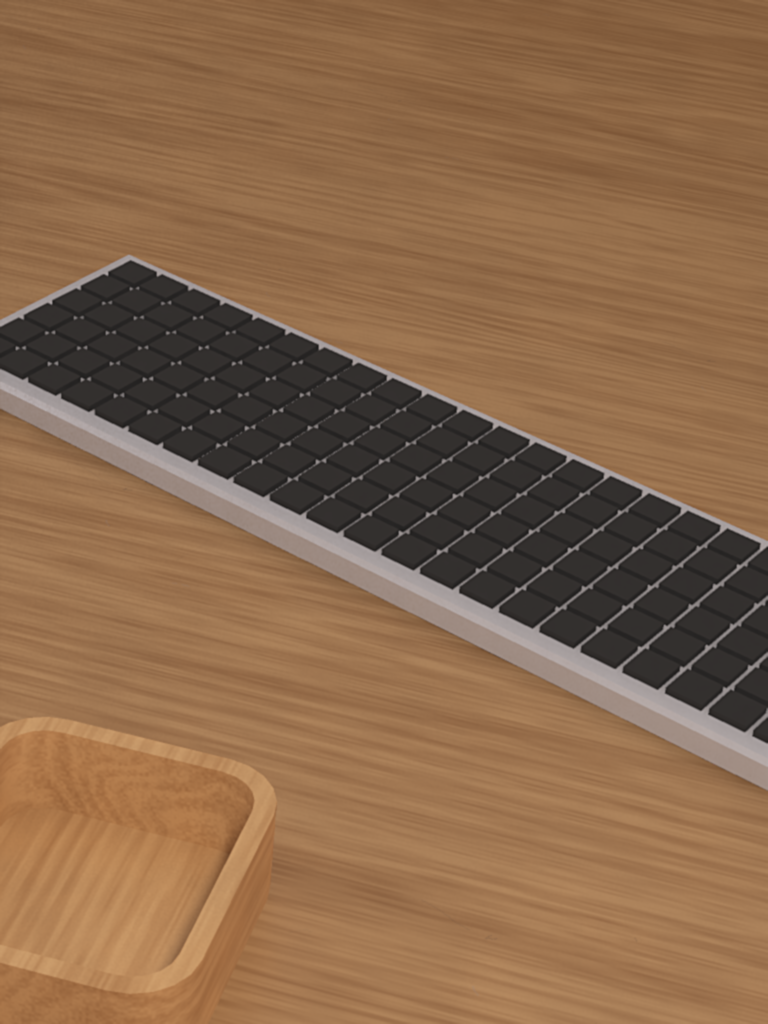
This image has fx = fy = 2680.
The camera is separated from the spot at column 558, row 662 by 1.02 meters.
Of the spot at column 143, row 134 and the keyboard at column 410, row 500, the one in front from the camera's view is the keyboard at column 410, row 500.
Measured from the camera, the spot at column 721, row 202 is 1.39 meters away.
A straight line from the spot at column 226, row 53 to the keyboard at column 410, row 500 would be 0.48 meters long.
